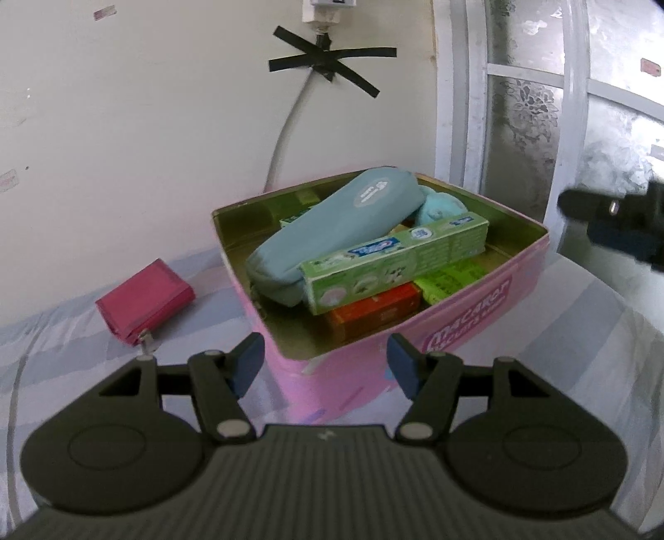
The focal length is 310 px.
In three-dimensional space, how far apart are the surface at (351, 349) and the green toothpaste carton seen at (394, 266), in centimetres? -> Roughly 11.4cm
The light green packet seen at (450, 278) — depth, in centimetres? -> Roughly 27.9cm
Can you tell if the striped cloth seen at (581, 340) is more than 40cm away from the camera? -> Nope
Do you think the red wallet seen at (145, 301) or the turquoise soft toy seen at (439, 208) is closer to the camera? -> The red wallet
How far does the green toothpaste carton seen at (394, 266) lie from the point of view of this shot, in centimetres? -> Roughly 26.7cm
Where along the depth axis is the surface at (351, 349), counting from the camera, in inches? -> Roughly 6.9in
